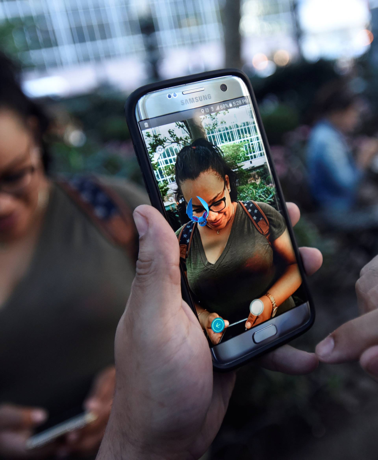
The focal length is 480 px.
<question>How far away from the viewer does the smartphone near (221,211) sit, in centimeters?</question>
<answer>~24.9cm</answer>
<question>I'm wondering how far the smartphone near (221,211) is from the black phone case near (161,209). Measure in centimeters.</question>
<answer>~3.2cm</answer>
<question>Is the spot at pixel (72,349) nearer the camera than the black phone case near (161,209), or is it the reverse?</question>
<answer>The black phone case near (161,209)</answer>
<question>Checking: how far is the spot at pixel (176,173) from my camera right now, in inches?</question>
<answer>~9.5in</answer>
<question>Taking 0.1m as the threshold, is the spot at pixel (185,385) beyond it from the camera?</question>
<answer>Yes</answer>
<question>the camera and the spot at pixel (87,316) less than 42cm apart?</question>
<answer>Yes</answer>
